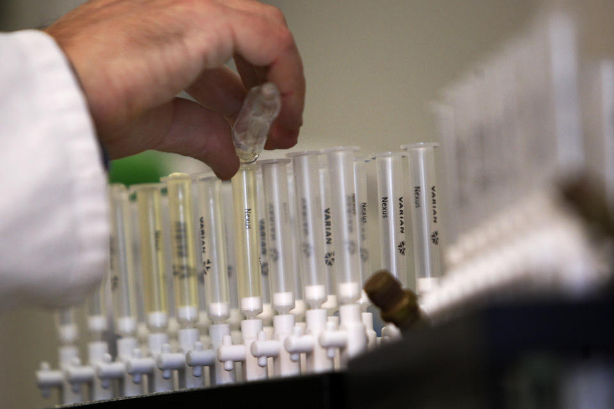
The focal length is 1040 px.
how far is it the solid phase extraction cartridge at (310, 226) to the brass fitting at (393, 300)
I need it in millimetres.
Answer: 130 millimetres.
Not the length, the width: how wide is the solid phase extraction cartridge at (310, 226)? I need it in millimetres.
Answer: 10 millimetres.
I need the width of the brass fitting at (393, 300). I need it in millimetres.
Answer: 11 millimetres.
